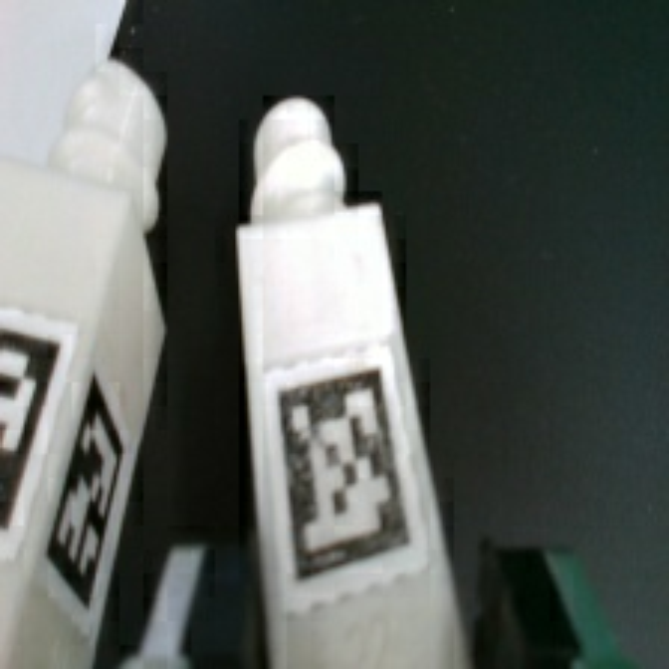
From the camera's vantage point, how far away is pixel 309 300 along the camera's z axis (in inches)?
3.73

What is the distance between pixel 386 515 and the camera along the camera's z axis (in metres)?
0.082

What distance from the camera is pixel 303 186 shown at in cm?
10.1

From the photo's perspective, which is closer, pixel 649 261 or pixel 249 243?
pixel 249 243

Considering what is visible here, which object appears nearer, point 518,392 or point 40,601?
point 40,601

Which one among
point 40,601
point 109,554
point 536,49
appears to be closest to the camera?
point 40,601

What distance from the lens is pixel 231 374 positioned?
0.115 metres

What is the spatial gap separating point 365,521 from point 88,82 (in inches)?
3.33

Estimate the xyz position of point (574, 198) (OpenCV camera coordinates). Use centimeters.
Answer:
(7.1, -2.2, 14.3)

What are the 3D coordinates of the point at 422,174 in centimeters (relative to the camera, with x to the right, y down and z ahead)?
(2.5, -2.6, 14.1)

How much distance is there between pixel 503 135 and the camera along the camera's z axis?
0.486ft

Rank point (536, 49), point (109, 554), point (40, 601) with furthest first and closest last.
point (536, 49) > point (109, 554) > point (40, 601)

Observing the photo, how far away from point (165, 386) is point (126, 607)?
0.029 m

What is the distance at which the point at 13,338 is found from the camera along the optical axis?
8.1cm

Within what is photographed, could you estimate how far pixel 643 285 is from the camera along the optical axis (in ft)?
0.445

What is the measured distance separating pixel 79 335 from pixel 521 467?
0.319 ft

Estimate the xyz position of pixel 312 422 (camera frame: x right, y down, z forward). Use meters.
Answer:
(-0.005, 0.010, 0.087)

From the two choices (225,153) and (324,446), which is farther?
(225,153)

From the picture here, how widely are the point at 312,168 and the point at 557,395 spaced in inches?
2.81

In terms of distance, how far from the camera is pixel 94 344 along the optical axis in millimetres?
84

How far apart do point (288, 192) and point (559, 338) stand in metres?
0.077

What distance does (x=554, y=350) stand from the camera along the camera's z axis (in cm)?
12.6
